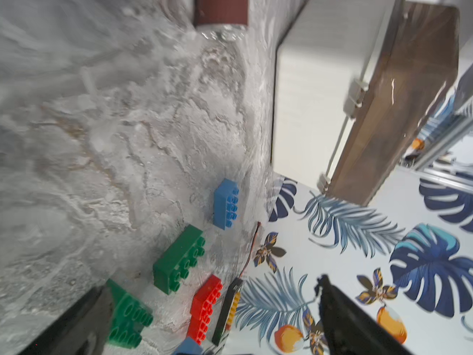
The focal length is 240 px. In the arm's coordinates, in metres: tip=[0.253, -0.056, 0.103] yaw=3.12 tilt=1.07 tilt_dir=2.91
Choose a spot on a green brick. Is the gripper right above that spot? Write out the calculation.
Green brick: pixel (179, 259)
Where the gripper would land: (60, 205)
Gap right in the picture ≈ 0.066 m
Gap up in the picture ≈ -0.126 m
Picture right, in the arm's axes = (cos(yaw), sin(yaw)) = (cos(3.12), sin(3.12)) = (-1.000, 0.022)
Picture up, in the arm's axes = (-sin(yaw), cos(yaw)) = (-0.022, -1.000)
Move = gap right × picture right + gap up × picture up = 0.066 × (-1.000, 0.022) + (-0.126) × (-0.022, -1.000) = (-0.063, 0.127) m
New position = tip + move = (0.253, -0.056) + (-0.063, 0.127) = (0.190, 0.071) m
Length of the move = √((-0.063)² + 0.127²) = 0.142 m
Lined up (within 0.02 m)? 0.142 ≥ 0.02, so no
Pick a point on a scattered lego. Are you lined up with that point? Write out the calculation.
Scattered lego: pixel (207, 295)
Where the gripper would land: (60, 205)
Gap right in the picture ≈ 0.117 m
Gap up in the picture ≈ -0.293 m
Picture right, in the arm's axes = (cos(yaw), sin(yaw)) = (cos(3.12), sin(3.12)) = (-1.000, 0.022)
Picture up, in the arm's axes = (-sin(yaw), cos(yaw)) = (-0.022, -1.000)
Move = gap right × picture right + gap up × picture up = 0.117 × (-1.000, 0.022) + (-0.293) × (-0.022, -1.000) = (-0.111, 0.296) m
New position = tip + move = (0.253, -0.056) + (-0.111, 0.296) = (0.142, 0.240) m
Length of the move = √((-0.111)² + 0.296²) = 0.316 m
Lined up (within 0.02 m)? 0.316 ≥ 0.02, so no
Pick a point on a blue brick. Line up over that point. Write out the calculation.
Blue brick: pixel (226, 193)
Where the gripper would land: (60, 205)
Gap right in the picture ≈ 0.171 m
Gap up in the picture ≈ -0.127 m, ignoring height (the point only appears above the landing spot because of the viewpoint)
Picture right, in the arm's axes = (cos(yaw), sin(yaw)) = (cos(3.12), sin(3.12)) = (-1.000, 0.022)
Picture up, in the arm's axes = (-sin(yaw), cos(yaw)) = (-0.022, -1.000)
Move = gap right × picture right + gap up × picture up = 0.171 × (-1.000, 0.022) + (-0.127) × (-0.022, -1.000) = (-0.168, 0.131) m
New position = tip + move = (0.253, -0.056) + (-0.168, 0.131) = (0.085, 0.075) m
Length of the move = √((-0.168)² + 0.131²) = 0.213 m
Lined up before moving (within 0.02 m)? 0.213 ≥ 0.02, so no
